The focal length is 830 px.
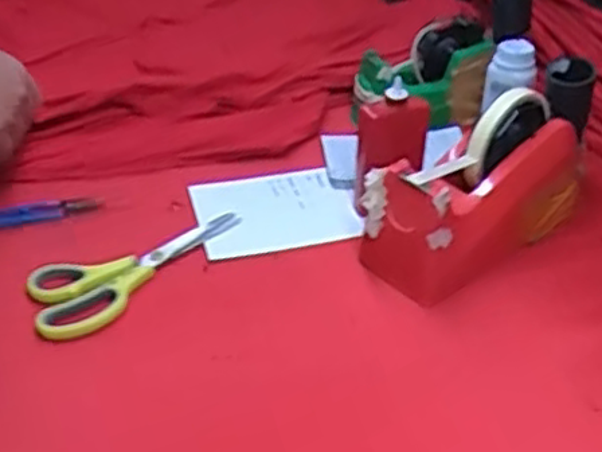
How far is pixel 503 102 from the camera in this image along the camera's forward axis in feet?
2.02

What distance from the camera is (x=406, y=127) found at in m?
0.67

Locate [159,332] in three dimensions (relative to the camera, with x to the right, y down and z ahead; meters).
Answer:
(-0.105, 0.079, 0.611)

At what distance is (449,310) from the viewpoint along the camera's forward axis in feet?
2.02

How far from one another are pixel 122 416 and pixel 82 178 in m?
0.24

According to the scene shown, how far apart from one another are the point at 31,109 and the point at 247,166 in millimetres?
198

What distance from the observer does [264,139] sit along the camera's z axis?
77.2 centimetres

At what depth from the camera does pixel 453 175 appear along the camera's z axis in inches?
24.36

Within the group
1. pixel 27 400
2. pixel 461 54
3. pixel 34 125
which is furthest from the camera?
pixel 461 54

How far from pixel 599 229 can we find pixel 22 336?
0.47 m

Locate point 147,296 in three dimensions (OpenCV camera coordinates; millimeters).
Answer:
(-115, 53, 616)

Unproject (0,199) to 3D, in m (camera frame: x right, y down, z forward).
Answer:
(-0.267, -0.023, 0.735)

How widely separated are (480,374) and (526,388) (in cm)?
3.4

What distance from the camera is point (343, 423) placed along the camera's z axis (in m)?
0.61

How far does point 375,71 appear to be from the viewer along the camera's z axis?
78.3 centimetres

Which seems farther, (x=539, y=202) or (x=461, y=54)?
(x=461, y=54)

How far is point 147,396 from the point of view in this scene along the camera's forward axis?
1.963ft

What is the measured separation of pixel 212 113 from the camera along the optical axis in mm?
819

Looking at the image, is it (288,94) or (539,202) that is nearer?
(539,202)

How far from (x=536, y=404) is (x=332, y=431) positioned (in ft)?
0.49

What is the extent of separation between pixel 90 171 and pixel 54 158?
0.112 feet

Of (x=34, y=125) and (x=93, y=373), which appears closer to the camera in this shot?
(x=93, y=373)

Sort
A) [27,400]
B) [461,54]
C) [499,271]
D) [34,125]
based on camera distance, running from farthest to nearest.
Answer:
[461,54] → [34,125] → [499,271] → [27,400]
